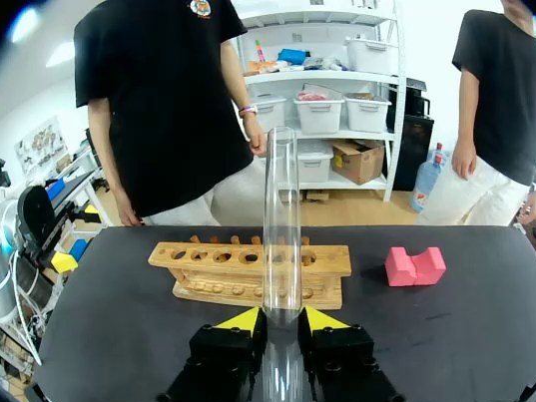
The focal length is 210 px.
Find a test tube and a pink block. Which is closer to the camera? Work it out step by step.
Test tube: at (282, 364), depth ≈ 8.9 cm
Pink block: at (399, 268), depth ≈ 24.6 cm
Comparison: 8.9 < 24.6
Closer: test tube
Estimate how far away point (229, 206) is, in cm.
54.5
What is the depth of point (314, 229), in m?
0.36
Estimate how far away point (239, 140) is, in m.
0.50
